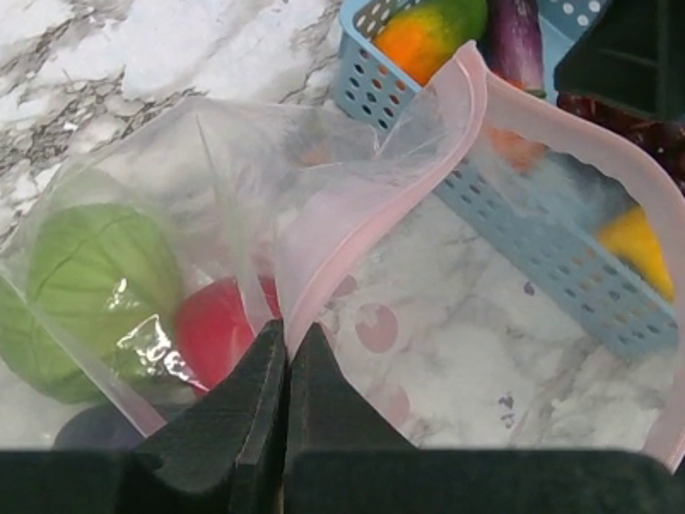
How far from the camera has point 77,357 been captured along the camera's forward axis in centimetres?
29.1

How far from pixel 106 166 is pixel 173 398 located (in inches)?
6.93

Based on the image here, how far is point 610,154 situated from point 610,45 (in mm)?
137

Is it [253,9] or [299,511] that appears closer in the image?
[299,511]

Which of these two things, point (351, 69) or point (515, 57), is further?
point (515, 57)

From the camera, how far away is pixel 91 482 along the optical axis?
3.2 cm

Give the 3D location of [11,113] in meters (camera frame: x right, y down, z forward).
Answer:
(-0.214, -0.093, 0.423)

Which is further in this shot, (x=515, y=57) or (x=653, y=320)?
(x=515, y=57)

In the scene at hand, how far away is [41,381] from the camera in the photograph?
31.0cm

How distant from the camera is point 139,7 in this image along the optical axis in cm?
47.0

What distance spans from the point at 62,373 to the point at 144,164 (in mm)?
162

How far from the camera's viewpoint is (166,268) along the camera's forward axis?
328 mm

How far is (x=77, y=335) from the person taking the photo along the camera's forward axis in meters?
0.297

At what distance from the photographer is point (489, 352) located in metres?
0.433

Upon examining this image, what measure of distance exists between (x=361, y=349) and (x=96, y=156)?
0.672 ft

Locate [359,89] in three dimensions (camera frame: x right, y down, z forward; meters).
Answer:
(0.011, -0.109, 0.437)

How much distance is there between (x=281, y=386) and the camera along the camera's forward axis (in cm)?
10.5

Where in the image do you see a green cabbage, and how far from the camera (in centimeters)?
(89, 289), 30.0 centimeters
